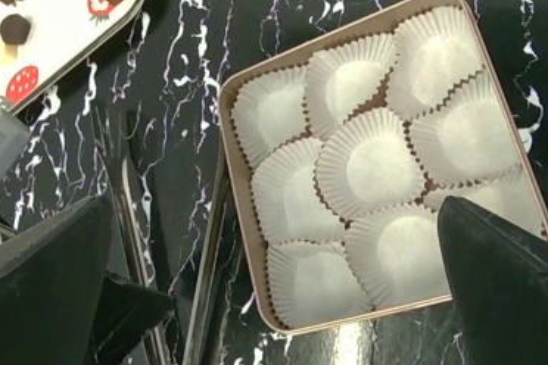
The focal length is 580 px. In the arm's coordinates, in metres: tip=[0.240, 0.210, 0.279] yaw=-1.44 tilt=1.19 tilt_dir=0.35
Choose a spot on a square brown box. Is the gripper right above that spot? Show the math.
Square brown box: at (383, 21)
Spot straight below the gripper: (470, 261)
Error right in the picture ≈ -0.033 m
Error up in the picture ≈ 0.157 m
Picture right, in the arm's axes = (cos(yaw), sin(yaw)) = (cos(-1.44), sin(-1.44)) = (0.130, -0.991)
Picture up, in the arm's axes = (-sin(yaw), cos(yaw)) = (0.991, 0.130)
Move = error right · picture right + error up · picture up = -0.033 · (0.130, -0.991) + 0.157 · (0.991, 0.130) = (0.151, 0.053) m
Target = tip + move = (0.240, 0.210) + (0.151, 0.053) = (0.391, 0.263) m
Distance to move = √(0.151² + 0.053²) = 0.160 m
Lined up (within 0.02 m)? 0.160 ≥ 0.02, so no
